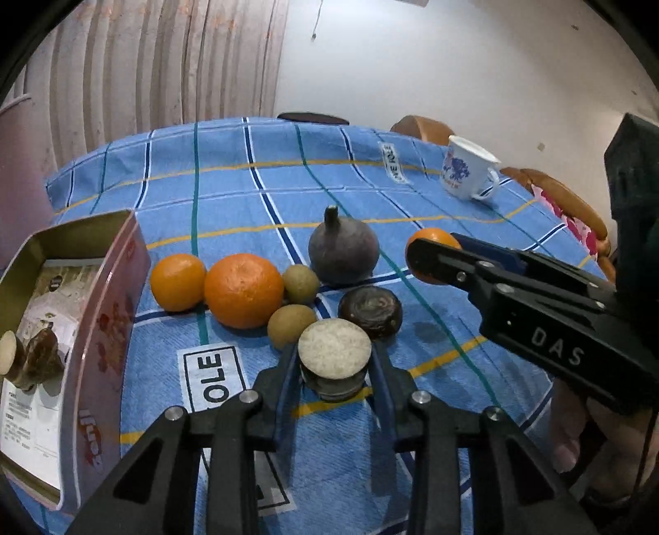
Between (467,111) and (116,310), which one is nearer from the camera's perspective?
(116,310)

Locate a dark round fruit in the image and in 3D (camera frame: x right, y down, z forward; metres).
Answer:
(370,313), at (0.022, 0.017, 0.142)

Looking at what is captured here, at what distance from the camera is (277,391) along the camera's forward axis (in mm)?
82

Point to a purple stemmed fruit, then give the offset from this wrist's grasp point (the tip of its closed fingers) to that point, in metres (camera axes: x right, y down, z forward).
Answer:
(344,251), offset (0.008, -0.055, 0.032)

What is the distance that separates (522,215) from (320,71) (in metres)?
2.423

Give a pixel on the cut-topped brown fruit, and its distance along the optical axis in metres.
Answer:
(335, 350), 0.109 metres

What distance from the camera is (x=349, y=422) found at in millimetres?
114

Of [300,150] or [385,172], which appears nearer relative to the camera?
[300,150]

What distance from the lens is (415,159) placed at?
412 millimetres

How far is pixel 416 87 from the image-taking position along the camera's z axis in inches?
69.58

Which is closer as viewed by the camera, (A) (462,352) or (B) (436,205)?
(A) (462,352)

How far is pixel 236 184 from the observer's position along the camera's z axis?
0.276 metres

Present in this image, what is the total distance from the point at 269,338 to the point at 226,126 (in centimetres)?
33.7

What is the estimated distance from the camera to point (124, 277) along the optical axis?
4.78 inches

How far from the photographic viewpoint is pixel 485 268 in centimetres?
9.2

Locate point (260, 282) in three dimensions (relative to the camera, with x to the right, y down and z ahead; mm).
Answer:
(-39, -1, 135)

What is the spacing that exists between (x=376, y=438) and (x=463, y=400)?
6.2 centimetres

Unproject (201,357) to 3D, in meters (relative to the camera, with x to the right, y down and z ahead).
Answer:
(-0.073, 0.041, 0.124)

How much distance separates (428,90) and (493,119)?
29.65 inches

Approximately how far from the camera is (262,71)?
4.989 feet

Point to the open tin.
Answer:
(103, 313)
